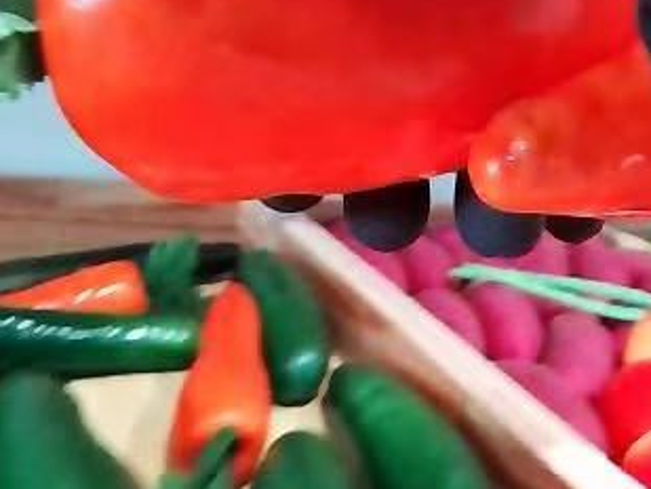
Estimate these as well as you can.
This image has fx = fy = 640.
Could you estimate how far the point at [384, 138] is from the camera? Round it.
It's 9 cm away.

Could you estimate how far the point at [538, 116] is from the camera? Round it.
It's 9 cm away.

Could you estimate how far the point at [169, 41] is from the camera? Round it.
It's 8 cm away.

Could you estimate how far the point at [258, 81] is from the camera? Round it.
It's 9 cm away.

Could you estimate how far the point at [9, 194] is from the camera? Round it.
It's 49 cm away.

